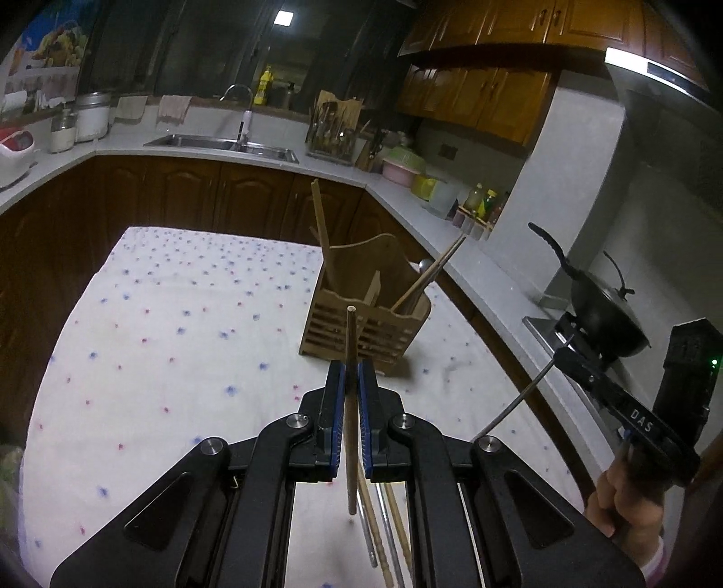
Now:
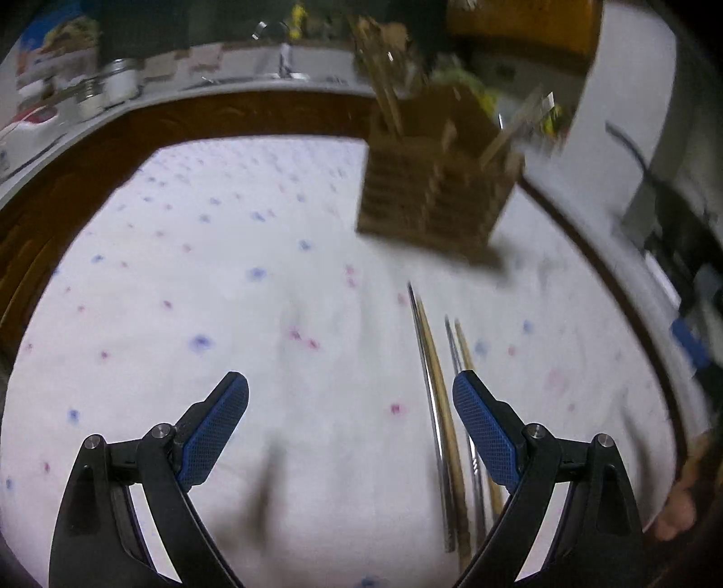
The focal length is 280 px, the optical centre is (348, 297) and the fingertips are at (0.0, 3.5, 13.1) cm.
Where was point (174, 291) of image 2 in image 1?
[168, 399]
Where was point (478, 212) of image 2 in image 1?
[391, 344]
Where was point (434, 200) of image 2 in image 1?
[358, 337]
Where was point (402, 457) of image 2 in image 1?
[337, 512]
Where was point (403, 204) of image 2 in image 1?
[336, 338]
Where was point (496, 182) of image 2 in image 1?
[405, 326]
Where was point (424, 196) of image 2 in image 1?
[352, 334]
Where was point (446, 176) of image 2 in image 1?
[368, 323]
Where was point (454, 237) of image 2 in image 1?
[373, 359]
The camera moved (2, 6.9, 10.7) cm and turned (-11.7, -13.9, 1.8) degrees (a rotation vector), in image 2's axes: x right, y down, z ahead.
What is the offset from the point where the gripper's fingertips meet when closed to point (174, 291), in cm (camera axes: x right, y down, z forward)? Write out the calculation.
Same point in image 1: (168, 399)
Lens distortion: too large to triangulate
Depth by eye ≈ 21.3 cm
Right of the camera ≈ -15.4 cm
Down from the camera ≈ -0.5 cm
Offset = (right, down, depth) - fingertips = (-15.4, -0.5, 21.3) - (0.0, 3.5, 13.1) = (-15.4, -4.0, 8.2) cm
If I closed now, would that point be between the fingertips? no
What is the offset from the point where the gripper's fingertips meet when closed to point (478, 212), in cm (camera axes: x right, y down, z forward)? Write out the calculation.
Same point in image 1: (391, 344)
Lens distortion: too large to triangulate
Depth by eye ≈ 24.9 cm
Right of the camera ≈ 13.0 cm
Down from the camera ≈ -8.4 cm
Offset = (right, down, depth) - fingertips = (13.0, -8.4, 24.9) - (0.0, 3.5, 13.1) = (13.0, -11.9, 11.8) cm
If I closed now, would that point be between the fingertips? no
